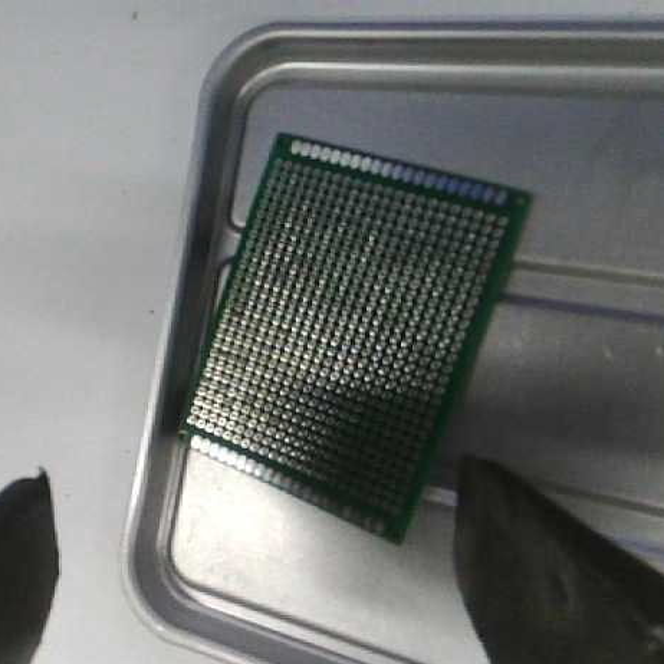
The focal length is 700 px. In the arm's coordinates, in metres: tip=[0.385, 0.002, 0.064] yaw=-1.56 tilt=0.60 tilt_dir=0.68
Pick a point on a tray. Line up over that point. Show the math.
Tray: at (585, 395)
Where the gripper would land: (328, 488)
Gap right in the picture: about 0.052 m
Gap up in the picture: about 0.019 m
Picture right, in the arm's axes = (cos(yaw), sin(yaw)) = (cos(-1.56), sin(-1.56)) = (0.011, -1.000)
Picture up, in the arm's axes = (-sin(yaw), cos(yaw)) = (1.000, 0.011)
Move = gap right * picture right + gap up * picture up = 0.052 * (0.011, -1.000) + 0.019 * (1.000, 0.011) = (0.020, -0.052) m
New position = tip + move = (0.385, 0.002) + (0.020, -0.052) = (0.405, -0.050) m
Distance to move = sqrt(0.020^2 + (-0.052)^2) = 0.056 m
Already lined up (within 0.02 m)? 0.056 >= 0.02, so no
